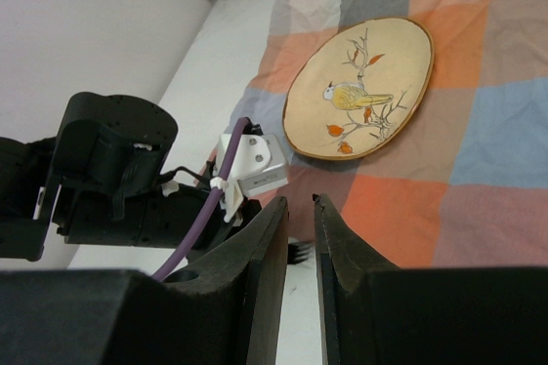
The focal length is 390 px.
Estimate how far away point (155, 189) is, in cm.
30.5
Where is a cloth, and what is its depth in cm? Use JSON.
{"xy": [483, 183], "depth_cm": 30.8}
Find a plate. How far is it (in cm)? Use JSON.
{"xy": [357, 92], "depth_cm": 45.3}
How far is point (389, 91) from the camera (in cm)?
42.3
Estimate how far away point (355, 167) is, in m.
0.404
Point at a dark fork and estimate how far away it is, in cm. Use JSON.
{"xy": [300, 248], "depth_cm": 40.7}
